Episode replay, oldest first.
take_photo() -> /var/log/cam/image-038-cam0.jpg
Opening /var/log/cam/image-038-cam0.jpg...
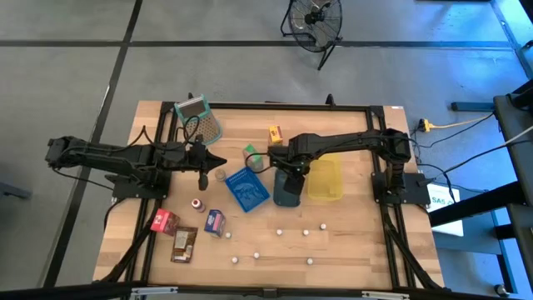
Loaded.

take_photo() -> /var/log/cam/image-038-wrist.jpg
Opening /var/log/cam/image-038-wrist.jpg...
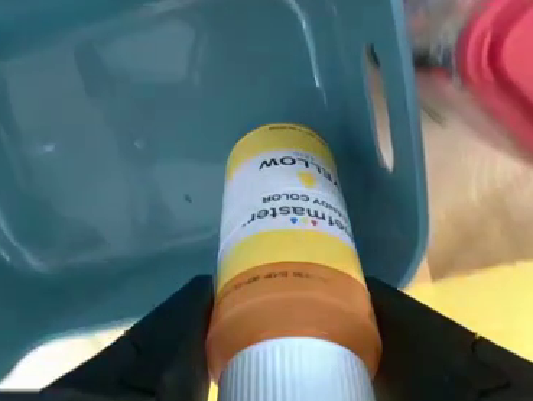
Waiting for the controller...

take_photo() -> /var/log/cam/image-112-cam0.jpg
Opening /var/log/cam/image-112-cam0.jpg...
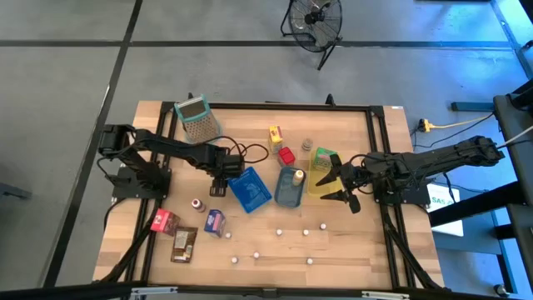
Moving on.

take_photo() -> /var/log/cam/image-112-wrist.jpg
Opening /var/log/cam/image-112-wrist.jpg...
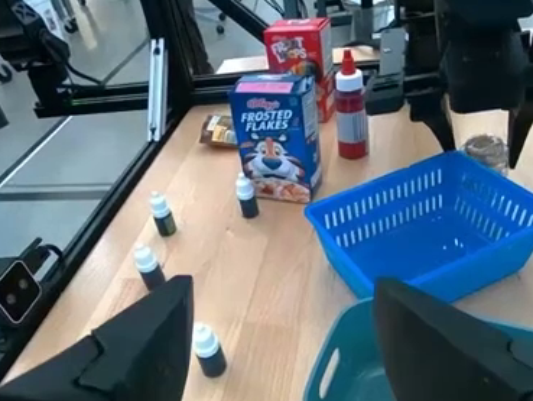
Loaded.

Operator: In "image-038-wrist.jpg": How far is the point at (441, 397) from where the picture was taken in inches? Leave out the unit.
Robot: 2.7
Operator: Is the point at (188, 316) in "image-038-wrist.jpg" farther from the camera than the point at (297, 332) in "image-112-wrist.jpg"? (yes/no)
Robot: no
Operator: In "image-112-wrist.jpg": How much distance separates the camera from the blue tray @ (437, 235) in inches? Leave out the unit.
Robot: 16.5
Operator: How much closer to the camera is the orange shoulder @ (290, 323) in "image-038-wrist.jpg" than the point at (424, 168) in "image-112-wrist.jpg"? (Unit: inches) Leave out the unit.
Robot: 13.4
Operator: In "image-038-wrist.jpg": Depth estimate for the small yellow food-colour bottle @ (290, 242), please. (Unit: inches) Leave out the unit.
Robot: 3.7
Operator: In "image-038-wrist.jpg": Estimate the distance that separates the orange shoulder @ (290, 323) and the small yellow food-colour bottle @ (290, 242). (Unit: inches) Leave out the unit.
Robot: 0.7
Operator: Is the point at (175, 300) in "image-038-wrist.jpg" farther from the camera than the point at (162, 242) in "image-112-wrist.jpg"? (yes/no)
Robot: no
